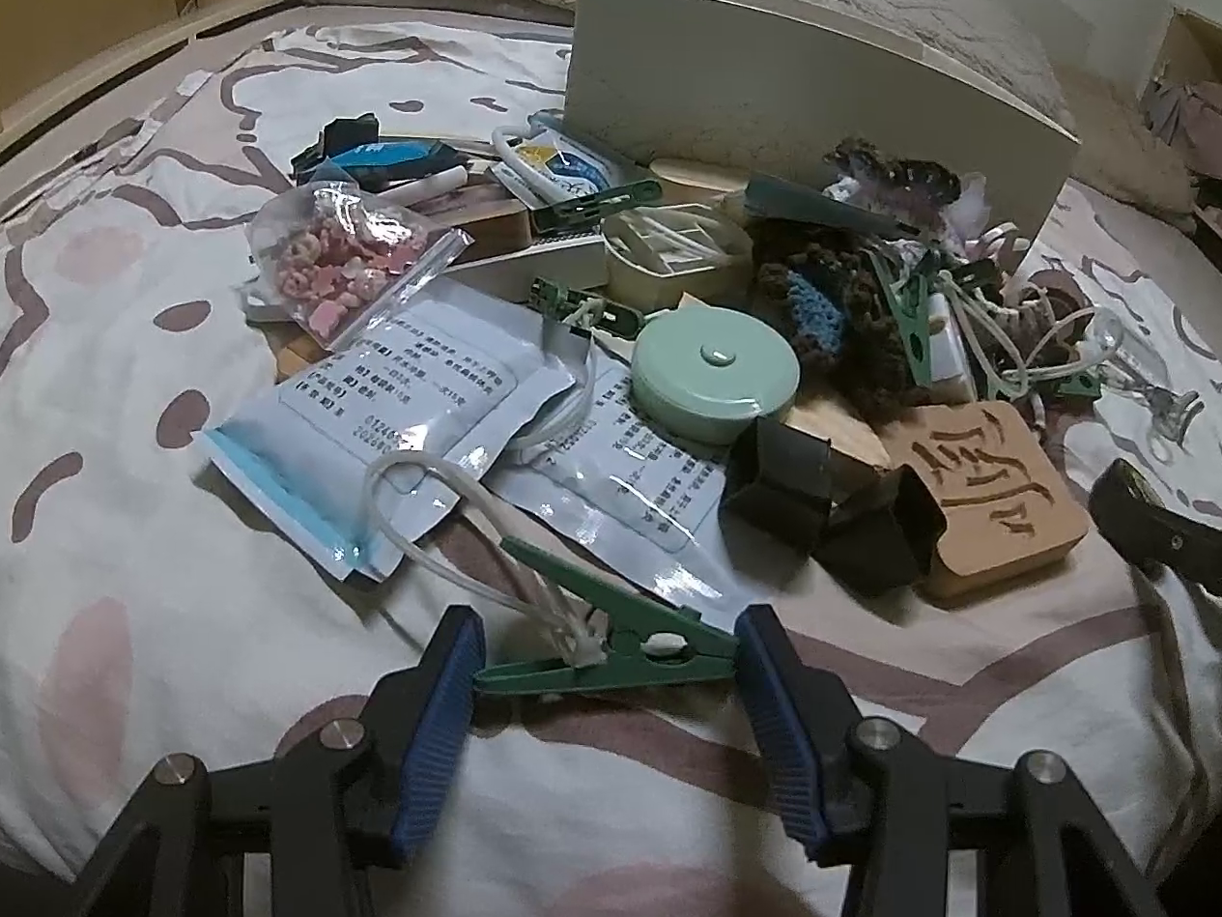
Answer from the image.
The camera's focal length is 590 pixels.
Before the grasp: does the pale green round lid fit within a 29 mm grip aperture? no
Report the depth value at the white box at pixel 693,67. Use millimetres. 237
